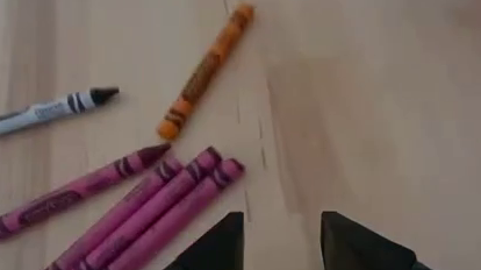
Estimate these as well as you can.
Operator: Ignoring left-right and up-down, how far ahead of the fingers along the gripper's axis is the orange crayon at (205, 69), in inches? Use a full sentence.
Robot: The approach depth from the fingertips to the orange crayon at (205, 69) is about 4 in.
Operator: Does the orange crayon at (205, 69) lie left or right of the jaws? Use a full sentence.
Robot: Compared with the jaws, the orange crayon at (205, 69) is off to the left.
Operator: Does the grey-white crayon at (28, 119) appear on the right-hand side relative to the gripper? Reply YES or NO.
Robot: NO
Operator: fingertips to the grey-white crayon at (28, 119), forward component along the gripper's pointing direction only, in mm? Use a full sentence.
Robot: Looking down the gripper's axis, the fingertips are behind the grey-white crayon at (28, 119) by 87 mm.
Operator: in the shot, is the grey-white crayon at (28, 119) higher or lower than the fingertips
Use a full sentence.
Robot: The grey-white crayon at (28, 119) is higher in the shot.
